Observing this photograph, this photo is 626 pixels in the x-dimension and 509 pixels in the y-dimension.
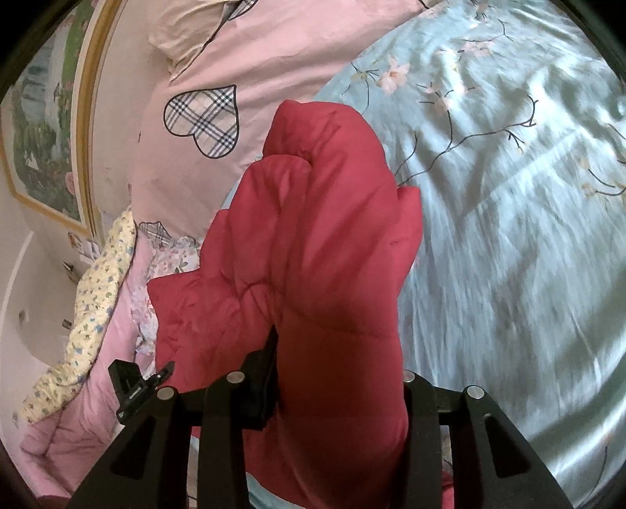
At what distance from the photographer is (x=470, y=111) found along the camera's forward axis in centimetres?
16.3

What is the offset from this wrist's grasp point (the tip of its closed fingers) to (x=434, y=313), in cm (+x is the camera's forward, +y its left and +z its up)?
(2.6, -8.2, 0.4)

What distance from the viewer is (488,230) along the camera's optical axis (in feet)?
0.448

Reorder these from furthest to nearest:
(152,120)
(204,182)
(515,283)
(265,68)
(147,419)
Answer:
(204,182) → (152,120) → (265,68) → (515,283) → (147,419)

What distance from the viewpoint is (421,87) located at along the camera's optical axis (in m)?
0.224

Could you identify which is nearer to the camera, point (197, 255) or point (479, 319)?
point (479, 319)

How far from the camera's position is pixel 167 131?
17.34 inches

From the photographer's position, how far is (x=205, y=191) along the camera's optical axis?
624 mm

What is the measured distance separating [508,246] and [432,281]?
0.212 ft

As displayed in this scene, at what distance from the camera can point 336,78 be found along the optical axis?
1.175ft

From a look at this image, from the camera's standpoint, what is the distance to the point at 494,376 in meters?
0.101

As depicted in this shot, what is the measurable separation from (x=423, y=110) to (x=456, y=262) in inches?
7.61

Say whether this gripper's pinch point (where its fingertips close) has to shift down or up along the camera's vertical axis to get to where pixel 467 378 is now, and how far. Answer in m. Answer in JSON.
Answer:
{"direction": "down", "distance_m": 0.030}

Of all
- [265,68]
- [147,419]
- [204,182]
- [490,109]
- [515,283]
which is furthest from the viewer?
[204,182]

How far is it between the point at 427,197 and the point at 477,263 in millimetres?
84

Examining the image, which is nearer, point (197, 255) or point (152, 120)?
point (152, 120)

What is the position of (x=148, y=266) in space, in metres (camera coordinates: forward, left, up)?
(0.765, 0.653, 0.008)

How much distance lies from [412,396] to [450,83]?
30.5 centimetres

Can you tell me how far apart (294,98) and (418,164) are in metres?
0.351

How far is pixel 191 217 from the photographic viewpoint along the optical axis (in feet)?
2.360

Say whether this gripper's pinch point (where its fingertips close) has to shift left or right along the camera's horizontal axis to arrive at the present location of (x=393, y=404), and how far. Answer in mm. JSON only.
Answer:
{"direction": "right", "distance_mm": 23}

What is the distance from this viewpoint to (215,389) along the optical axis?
6.9cm

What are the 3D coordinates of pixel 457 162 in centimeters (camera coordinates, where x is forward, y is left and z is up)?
(17.2, -12.3, 9.3)

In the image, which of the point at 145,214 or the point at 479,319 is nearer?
the point at 479,319

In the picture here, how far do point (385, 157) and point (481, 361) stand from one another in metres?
0.241

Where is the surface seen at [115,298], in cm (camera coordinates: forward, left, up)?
(63.6, 72.4, -10.8)

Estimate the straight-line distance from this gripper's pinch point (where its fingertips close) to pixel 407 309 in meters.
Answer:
0.083
